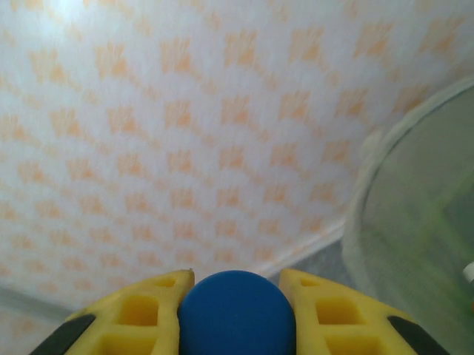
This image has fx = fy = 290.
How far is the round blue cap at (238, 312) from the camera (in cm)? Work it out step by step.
Actual span ≈ 2.7 cm
Endpoints: (178, 312), (292, 312)
Apparent span = 292 − 178 = 114 px
Distance = focal length × actual span ÷ apparent span = 290 × 2.7 ÷ 114 = 6.9 cm
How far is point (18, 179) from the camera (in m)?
0.547
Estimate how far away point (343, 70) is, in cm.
43.2
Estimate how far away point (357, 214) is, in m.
0.258
